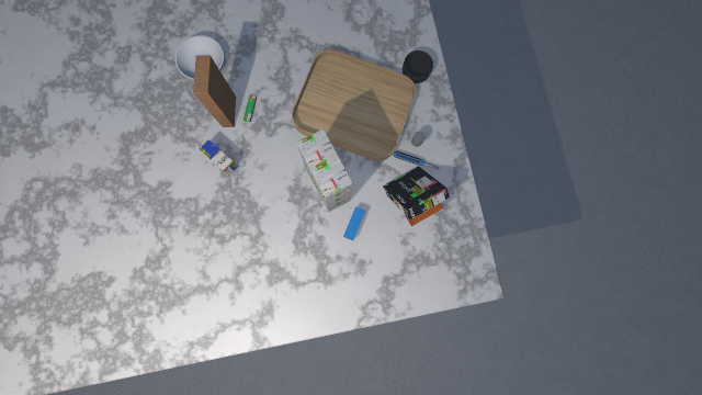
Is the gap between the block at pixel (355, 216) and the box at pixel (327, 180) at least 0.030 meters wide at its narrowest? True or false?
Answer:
False.
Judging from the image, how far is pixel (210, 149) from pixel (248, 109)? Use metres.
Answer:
0.131
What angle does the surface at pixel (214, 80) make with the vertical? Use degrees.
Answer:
0
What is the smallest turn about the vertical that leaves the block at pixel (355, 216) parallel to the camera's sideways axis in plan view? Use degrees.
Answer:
67
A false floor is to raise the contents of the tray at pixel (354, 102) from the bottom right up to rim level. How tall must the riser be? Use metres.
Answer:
0.022
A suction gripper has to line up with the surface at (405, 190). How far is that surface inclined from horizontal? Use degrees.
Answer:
50
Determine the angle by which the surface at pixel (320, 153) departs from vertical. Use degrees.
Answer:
90
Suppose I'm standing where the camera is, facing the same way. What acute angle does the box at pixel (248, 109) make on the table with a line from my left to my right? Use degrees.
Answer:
79
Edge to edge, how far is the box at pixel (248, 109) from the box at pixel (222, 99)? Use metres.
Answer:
0.020
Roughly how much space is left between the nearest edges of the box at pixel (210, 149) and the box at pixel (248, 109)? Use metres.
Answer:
0.084
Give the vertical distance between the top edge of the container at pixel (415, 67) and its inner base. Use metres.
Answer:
0.024
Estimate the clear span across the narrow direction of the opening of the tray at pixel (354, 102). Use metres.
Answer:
0.197
